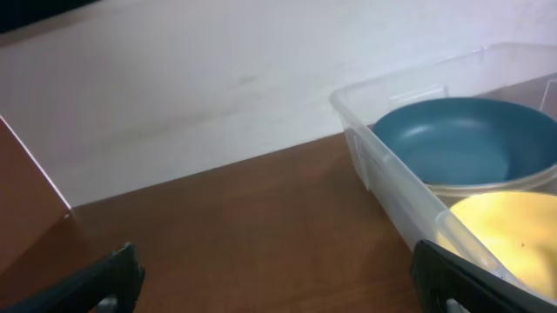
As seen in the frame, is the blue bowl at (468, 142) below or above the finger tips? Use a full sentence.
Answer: In the frame, the blue bowl at (468, 142) is above the finger tips.
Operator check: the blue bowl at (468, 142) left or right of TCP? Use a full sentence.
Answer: The blue bowl at (468, 142) is positioned to the gripper's right.
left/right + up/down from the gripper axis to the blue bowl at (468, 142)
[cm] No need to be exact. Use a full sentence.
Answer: The gripper should go 27 centimetres to the right and 8 centimetres down.
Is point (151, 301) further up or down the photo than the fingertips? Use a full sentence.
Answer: In the photo, point (151, 301) appears further down.
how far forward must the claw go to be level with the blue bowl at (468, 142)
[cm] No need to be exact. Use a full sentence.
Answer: Ignoring sideways offset, the blue bowl at (468, 142) is ahead of the fingertips along the tool axis by 29 centimetres.
